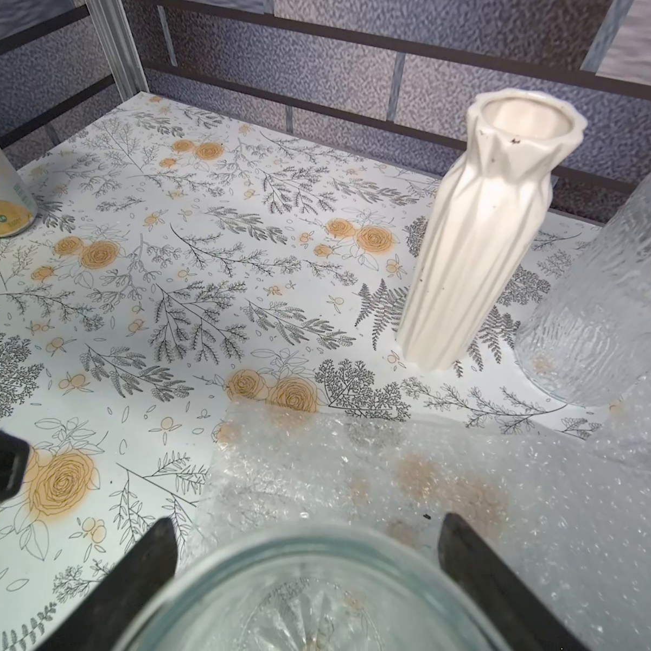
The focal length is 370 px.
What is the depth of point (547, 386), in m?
0.295
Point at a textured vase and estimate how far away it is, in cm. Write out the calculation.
Location: (492, 202)
Edges: (434, 206), (525, 251)
Apparent size = √((525 − 434)² + (251 − 206)²) = 102 px
Physical size ≈ 5.6 cm
Depth = focal length × physical size ÷ apparent size = 370 × 5.6 ÷ 102 = 20.3 cm
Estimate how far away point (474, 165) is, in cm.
18.9
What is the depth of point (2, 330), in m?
0.332
